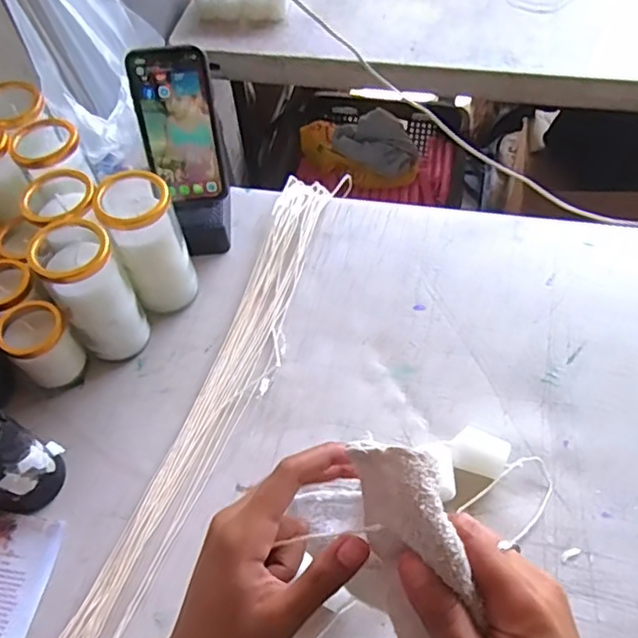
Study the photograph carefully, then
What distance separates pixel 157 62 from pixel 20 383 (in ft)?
1.132

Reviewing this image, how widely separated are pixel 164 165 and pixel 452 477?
42.5cm

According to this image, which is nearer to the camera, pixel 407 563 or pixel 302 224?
pixel 407 563

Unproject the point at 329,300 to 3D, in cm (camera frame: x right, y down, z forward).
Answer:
(1.2, -1.9, 64.2)

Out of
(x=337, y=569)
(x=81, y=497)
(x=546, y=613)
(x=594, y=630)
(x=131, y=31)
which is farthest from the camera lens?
(x=131, y=31)

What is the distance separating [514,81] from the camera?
89.6 centimetres

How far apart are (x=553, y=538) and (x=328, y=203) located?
1.492 feet

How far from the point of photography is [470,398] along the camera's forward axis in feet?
1.858

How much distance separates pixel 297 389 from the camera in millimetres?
581

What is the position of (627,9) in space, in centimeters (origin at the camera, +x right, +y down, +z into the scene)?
(49.8, -49.7, 96.7)

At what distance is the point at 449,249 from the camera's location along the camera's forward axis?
0.673 m

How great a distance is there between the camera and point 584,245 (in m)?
0.672

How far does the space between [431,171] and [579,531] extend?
0.881 m

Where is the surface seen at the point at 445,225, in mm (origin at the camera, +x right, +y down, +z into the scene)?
(151, -109, 695)

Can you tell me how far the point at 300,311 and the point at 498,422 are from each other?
235mm

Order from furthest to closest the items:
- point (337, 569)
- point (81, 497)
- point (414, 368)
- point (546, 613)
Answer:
point (414, 368) > point (81, 497) > point (337, 569) > point (546, 613)

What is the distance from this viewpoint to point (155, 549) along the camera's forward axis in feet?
1.604

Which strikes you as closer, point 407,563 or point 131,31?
point 407,563

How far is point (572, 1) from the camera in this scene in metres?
0.973

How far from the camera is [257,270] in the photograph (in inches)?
25.86

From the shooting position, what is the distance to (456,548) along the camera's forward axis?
0.796ft

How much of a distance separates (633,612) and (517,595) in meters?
0.283

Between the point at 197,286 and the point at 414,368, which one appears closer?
the point at 414,368
